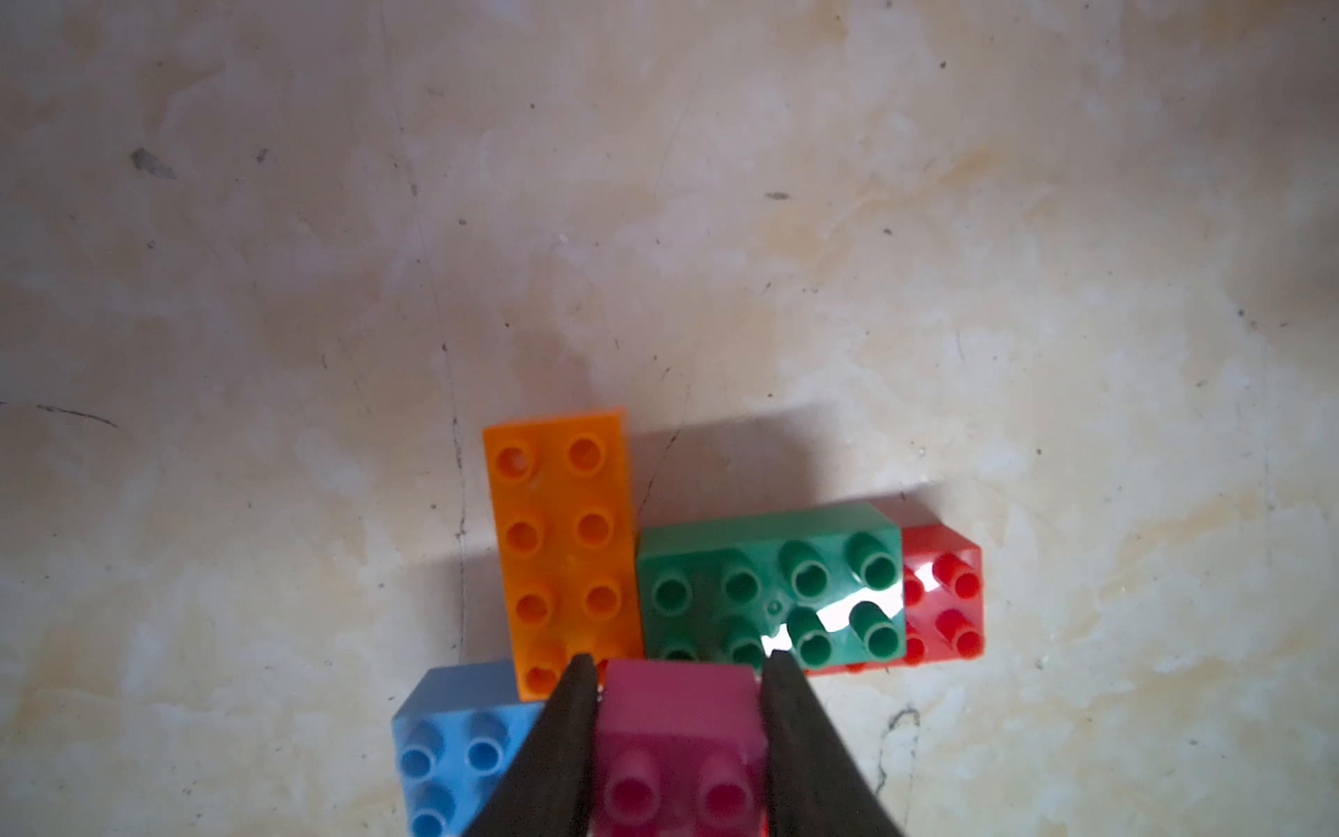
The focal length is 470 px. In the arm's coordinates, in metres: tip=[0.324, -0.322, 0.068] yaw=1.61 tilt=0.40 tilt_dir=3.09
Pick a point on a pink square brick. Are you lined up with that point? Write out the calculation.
Pink square brick: pixel (678, 732)
Where the gripper would land: (675, 679)
Error right in the picture ~ 0.000 m
Error up in the picture ~ 0.004 m
Picture right, in the arm's axes = (cos(yaw), sin(yaw)) = (cos(1.61), sin(1.61)) = (-0.039, 0.999)
Picture up, in the arm's axes = (-sin(yaw), cos(yaw)) = (-0.999, -0.039)
Move = error right * picture right + error up * picture up = 0.000 * (-0.039, 0.999) + 0.004 * (-0.999, -0.039) = (-0.004, 0.000) m
Goal = tip + move = (0.324, -0.322) + (-0.004, 0.000) = (0.320, -0.322) m
Length of the move = sqrt((-0.004)**2 + 0.000**2) = 0.004 m
Lined up (within 0.02 m)? 0.004 < 0.02, so yes
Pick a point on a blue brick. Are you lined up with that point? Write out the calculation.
Blue brick: pixel (448, 752)
Where the gripper would land: (675, 679)
Error right in the picture ~ -0.055 m
Error up in the picture ~ -0.029 m
Picture right, in the arm's axes = (cos(yaw), sin(yaw)) = (cos(1.61), sin(1.61)) = (-0.039, 0.999)
Picture up, in the arm's axes = (-sin(yaw), cos(yaw)) = (-0.999, -0.039)
Move = error right * picture right + error up * picture up = -0.055 * (-0.039, 0.999) + (-0.029) * (-0.999, -0.039) = (0.031, -0.054) m
Goal = tip + move = (0.324, -0.322) + (0.031, -0.054) = (0.355, -0.376) m
Length of the move = sqrt(0.031**2 + (-0.054)**2) = 0.062 m
Lined up (within 0.02 m)? 0.062 >= 0.02, so no
